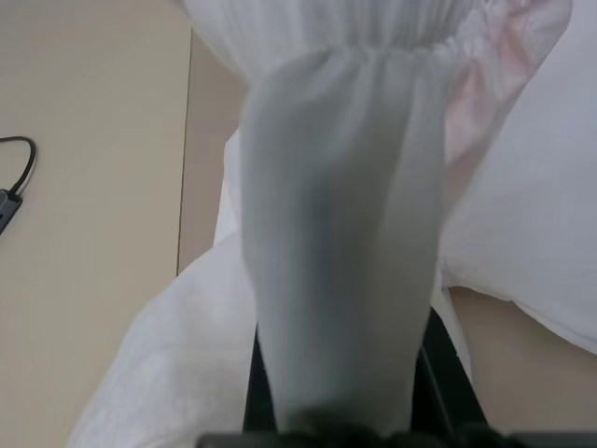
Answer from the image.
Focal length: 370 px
Compute the depth of pixel 74,229 in camera coordinates. (Unit: centimetres) Roughly is fine.

31 cm

Is pixel 214,182 or pixel 408,121 the nearer one?

pixel 408,121

what depth is pixel 482,260 at
(Unit: centimetres) Roughly is fine.

16 cm

distance from camera to pixel 549,225 in centimetres? Roughly is fine.

16 cm

Given 50 cm, is pixel 31,184 nearer the camera than that?

yes

